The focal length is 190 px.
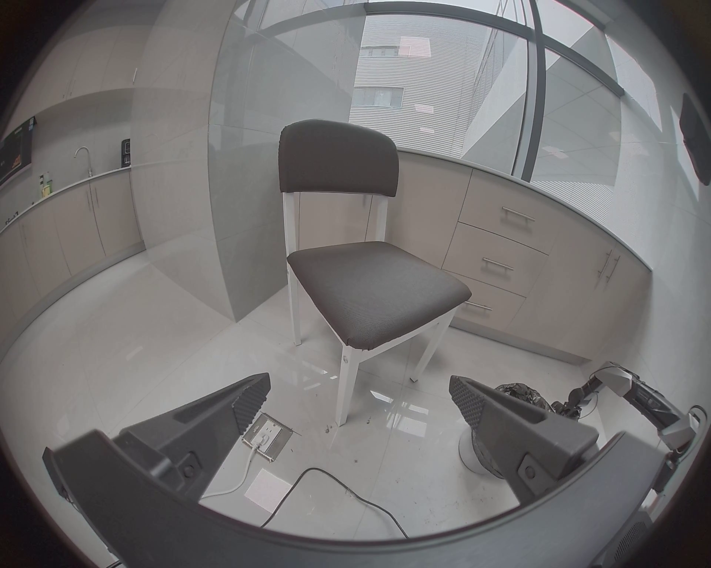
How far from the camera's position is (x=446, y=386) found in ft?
2.246

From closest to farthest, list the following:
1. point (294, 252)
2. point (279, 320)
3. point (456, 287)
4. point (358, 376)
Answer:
point (456, 287) < point (294, 252) < point (358, 376) < point (279, 320)

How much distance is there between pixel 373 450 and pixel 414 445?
0.135 metres

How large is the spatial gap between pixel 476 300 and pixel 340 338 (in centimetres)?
79.9

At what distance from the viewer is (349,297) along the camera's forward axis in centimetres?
35.6

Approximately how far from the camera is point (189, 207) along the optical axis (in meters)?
0.561

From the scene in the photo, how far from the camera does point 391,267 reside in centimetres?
48.8

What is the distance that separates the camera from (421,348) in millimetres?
855

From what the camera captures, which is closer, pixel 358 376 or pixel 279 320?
pixel 358 376

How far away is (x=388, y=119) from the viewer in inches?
43.54

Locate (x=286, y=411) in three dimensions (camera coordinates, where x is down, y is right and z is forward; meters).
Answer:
(0.414, -0.225, 0.534)

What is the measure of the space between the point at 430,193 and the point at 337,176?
41.7cm

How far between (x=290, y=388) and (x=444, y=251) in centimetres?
82.2

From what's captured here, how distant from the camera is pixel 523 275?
2.258 ft

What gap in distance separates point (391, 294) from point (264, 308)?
0.768 metres

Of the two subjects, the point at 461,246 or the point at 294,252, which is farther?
the point at 461,246

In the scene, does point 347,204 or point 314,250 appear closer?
point 314,250

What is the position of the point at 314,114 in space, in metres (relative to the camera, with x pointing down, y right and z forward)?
(-0.885, -0.217, 0.781)

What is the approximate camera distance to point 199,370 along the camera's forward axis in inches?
22.13

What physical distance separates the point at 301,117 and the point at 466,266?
41.13 inches

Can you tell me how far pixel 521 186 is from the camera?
0.543 meters

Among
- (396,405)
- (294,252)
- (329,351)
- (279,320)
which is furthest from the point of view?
(279,320)

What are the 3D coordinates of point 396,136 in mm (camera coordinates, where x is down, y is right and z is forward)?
(-1067, 290, 1160)
